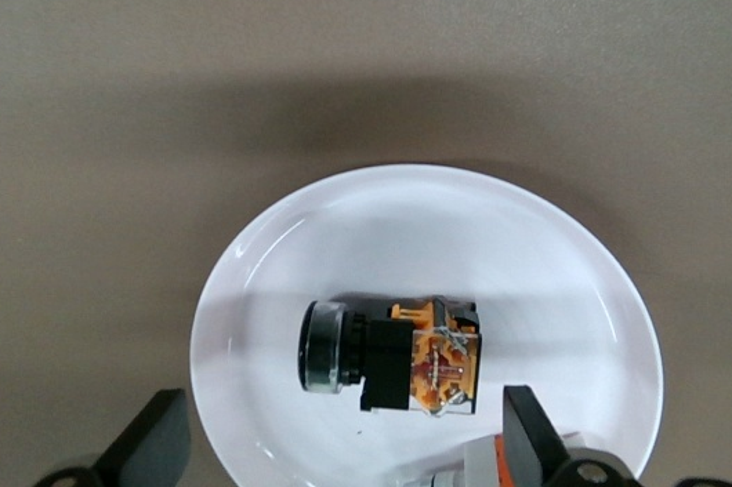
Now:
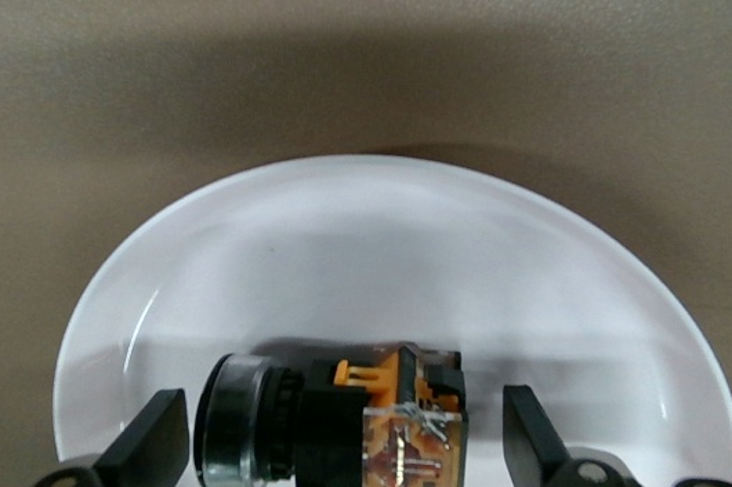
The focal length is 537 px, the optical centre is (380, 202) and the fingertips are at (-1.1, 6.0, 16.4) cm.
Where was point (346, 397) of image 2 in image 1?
[400, 325]
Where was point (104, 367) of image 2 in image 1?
[227, 311]
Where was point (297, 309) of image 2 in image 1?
[363, 270]
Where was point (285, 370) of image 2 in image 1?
[355, 312]
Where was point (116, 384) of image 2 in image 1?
[233, 324]
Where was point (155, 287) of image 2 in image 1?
[264, 256]
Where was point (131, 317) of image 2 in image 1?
[247, 277]
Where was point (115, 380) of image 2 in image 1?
[233, 321]
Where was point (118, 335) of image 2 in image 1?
[237, 290]
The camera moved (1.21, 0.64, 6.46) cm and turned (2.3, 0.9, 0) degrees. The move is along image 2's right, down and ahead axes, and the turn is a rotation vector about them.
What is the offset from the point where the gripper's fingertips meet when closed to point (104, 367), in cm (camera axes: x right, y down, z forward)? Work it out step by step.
In image 1: (227, 311)
Lens distortion: small
Corrected for the turn = (227, 311) rotated by (-2.3, -0.9, 0) degrees = (216, 334)
Disparity in x = 216 - 104 = 112 px
Pixels from centre = 216 - 380 = -164 px
Depth = (focal length * move right - pixels from centre * move ahead) / disparity = (537 * 1.21 - (-164) * 6.46) / 112 = (649.77 - (-1059.44)) / 112 = 1709.21 / 112 = 15.3 cm
Right of the camera: about -8.0 cm
Down from the camera: about 4.8 cm
From the fingertips = (right, down, depth) - fingertips = (-8.0, 4.8, 15.3) - (-1.1, 6.0, 16.4) = (-6.9, -1.2, -1.1) cm
If I closed now, would that point be between the fingertips? no
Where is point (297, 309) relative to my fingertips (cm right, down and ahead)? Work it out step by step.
In image 1: (363, 270)
Lens distortion: small
Corrected for the turn = (363, 270) rotated by (-2.3, -0.9, 0) degrees = (354, 292)
Disparity in x = 354 - 297 = 57 px
Pixels from centre = 354 - 380 = -26 px
Depth = (focal length * move right - pixels from centre * move ahead) / disparity = (537 * 1.21 - (-26) * 6.46) / 57 = (649.77 - (-167.96)) / 57 = 817.73 / 57 = 14.3 cm
Right of the camera = (x - centre x) * depth / focal length = (297 - 380) * 14.3 / 537 = -2.2 cm
Down from the camera = (y - centre y) * depth / focal length = (309 - 202) * 14.3 / 537 = 2.8 cm
From the fingertips = (right, down, depth) - fingertips = (-2.2, 2.8, 14.3) - (-1.1, 6.0, 16.4) = (-1.1, -3.2, -2.1) cm
If I closed now, would that point be between the fingertips? no
